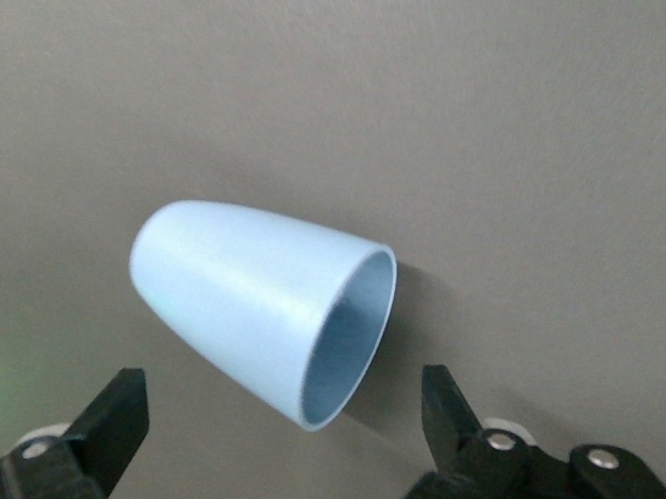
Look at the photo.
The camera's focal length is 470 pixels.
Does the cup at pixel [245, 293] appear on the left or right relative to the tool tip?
Left.
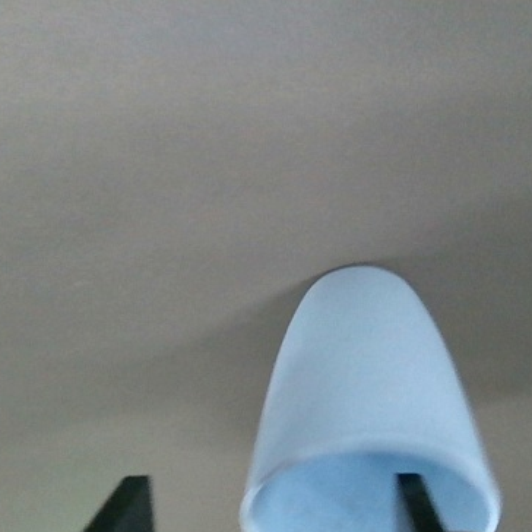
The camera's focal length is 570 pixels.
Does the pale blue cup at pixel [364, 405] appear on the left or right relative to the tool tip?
Right.
